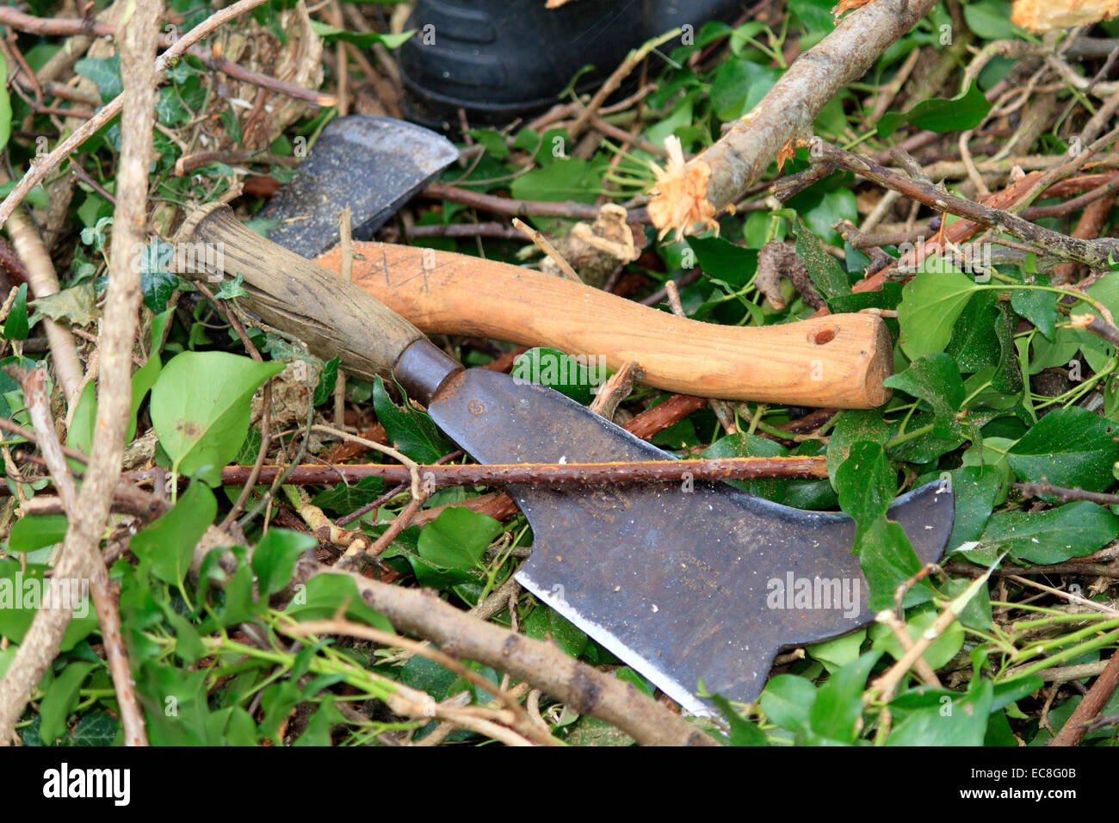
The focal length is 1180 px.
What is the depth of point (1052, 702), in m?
0.510
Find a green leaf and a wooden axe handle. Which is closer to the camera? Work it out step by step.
Green leaf: at (205, 409), depth ≈ 49.7 cm
Wooden axe handle: at (627, 328), depth ≈ 57.2 cm
Comparison: 49.7 < 57.2
Closer to the camera: green leaf
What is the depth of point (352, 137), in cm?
69.4
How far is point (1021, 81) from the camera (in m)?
0.678
